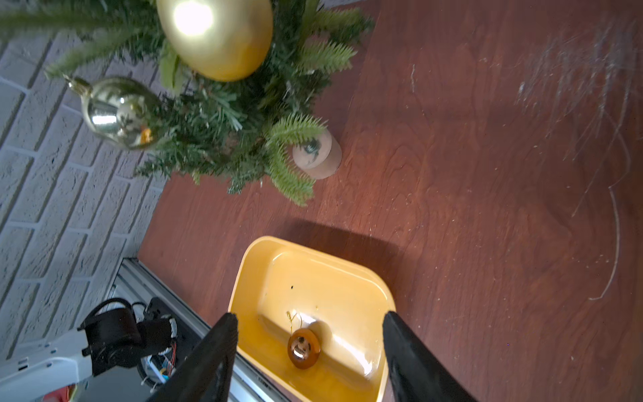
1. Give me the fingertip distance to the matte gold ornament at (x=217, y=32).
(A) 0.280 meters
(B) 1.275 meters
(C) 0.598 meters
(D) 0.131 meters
(D) 0.131 meters
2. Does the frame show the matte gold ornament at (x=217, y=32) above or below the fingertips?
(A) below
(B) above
(B) above
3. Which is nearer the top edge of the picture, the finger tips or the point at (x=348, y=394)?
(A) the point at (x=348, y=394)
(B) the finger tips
(B) the finger tips
